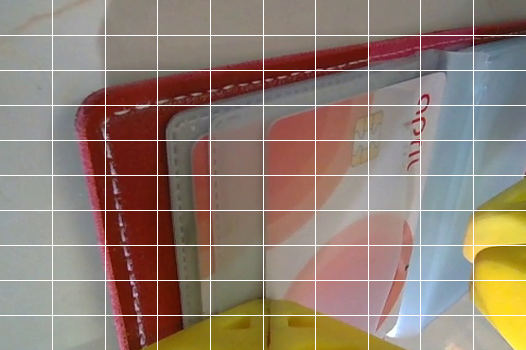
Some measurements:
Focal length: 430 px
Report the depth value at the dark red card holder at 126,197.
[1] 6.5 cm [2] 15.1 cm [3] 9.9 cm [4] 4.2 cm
1
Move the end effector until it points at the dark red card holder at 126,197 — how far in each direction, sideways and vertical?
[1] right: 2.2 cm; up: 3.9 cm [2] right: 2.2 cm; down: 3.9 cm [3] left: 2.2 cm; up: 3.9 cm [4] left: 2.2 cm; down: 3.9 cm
3
